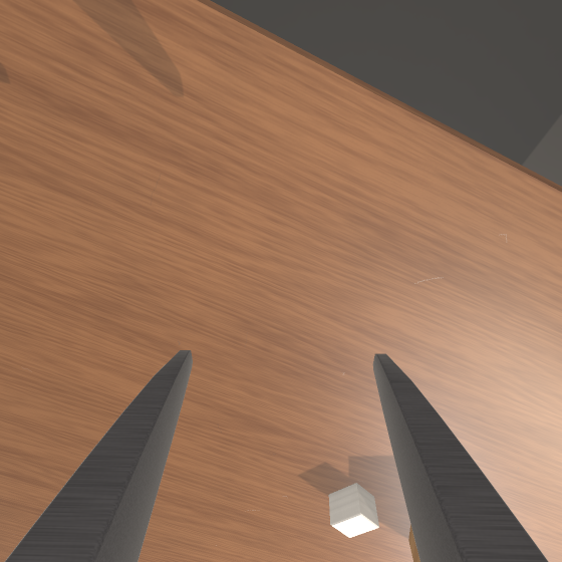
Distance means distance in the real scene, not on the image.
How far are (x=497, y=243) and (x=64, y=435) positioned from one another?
0.311m

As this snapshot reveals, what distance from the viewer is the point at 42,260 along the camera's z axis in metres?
0.181

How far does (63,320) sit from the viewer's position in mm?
200

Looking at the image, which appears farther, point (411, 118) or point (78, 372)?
point (78, 372)

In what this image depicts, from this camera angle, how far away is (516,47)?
0.864 m

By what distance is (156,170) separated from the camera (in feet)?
0.504

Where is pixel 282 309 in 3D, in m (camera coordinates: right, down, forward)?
(0.001, 0.016, 0.186)

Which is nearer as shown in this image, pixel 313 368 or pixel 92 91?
pixel 92 91

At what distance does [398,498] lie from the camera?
266mm

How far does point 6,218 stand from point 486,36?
1115 mm

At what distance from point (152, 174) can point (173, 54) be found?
4.8cm

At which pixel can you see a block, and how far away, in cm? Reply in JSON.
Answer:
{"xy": [353, 511], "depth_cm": 24.5}

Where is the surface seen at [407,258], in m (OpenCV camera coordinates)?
(0.062, -0.011, 0.167)

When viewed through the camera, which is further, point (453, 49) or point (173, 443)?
point (453, 49)

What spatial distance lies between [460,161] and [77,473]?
166 millimetres

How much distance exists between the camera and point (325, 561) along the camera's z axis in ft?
1.066

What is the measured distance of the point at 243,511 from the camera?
0.953ft

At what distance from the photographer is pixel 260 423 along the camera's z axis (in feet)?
0.766
